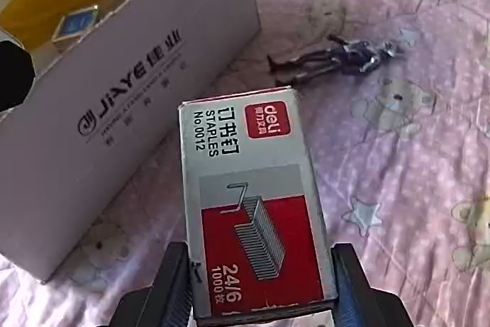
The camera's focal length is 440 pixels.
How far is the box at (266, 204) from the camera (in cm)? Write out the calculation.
Physical size ≈ 3.6 cm
Edges: (185, 217), (318, 197)
Size in the image = √((318 - 185)² + (217 - 197)²) = 134 px
Distance from the camera = focal length · physical size / size in the image = 440 · 3.6 / 134 = 11.8 cm
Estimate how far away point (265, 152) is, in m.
0.124
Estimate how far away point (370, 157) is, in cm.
30.5
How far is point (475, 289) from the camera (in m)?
0.232
